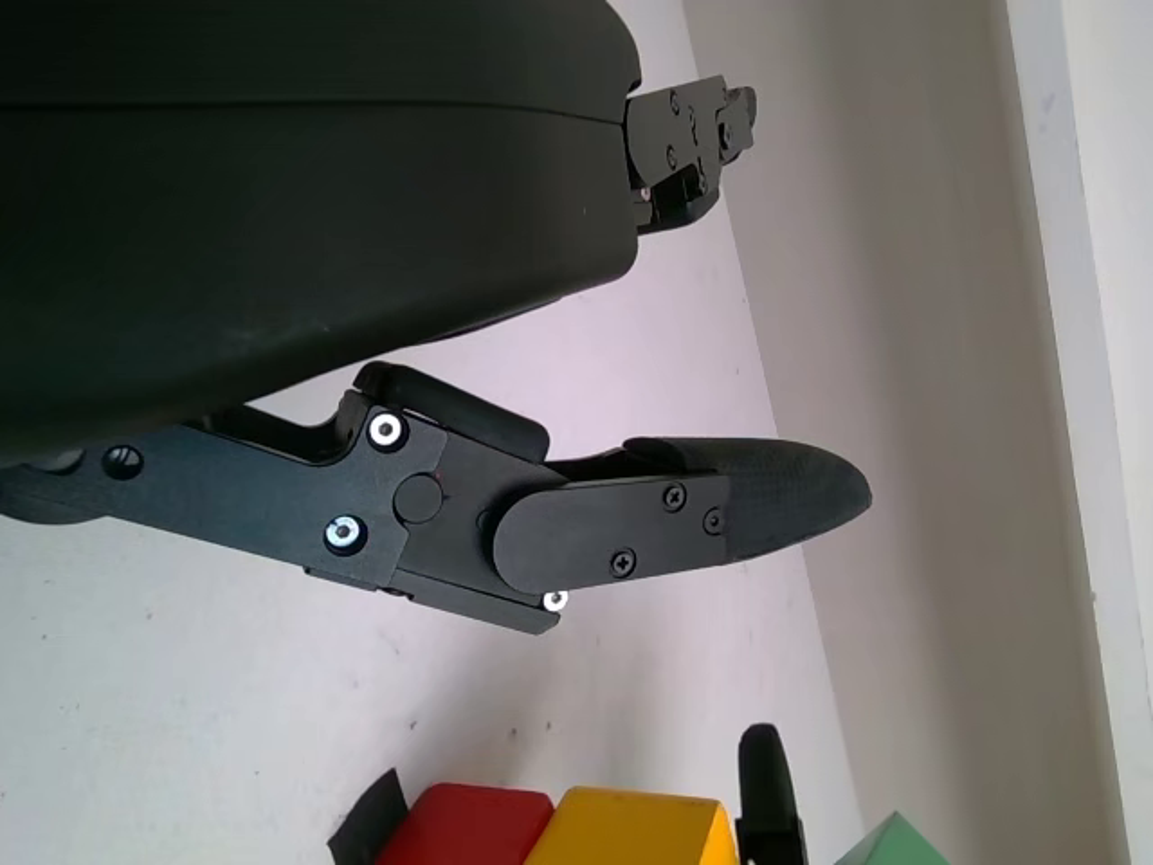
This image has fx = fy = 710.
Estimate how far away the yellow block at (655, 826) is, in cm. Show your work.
Actual size ≈ 4.8 cm
Edges: (548, 826), (728, 826)
Size in pixels = 728 − 548 = 180 px
Depth = focal length × actual size ÷ size in pixels = 710 × 4.8 ÷ 180 = 18.9 cm
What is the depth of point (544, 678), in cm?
27.9
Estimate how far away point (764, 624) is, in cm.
50.9
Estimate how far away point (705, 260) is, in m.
0.475
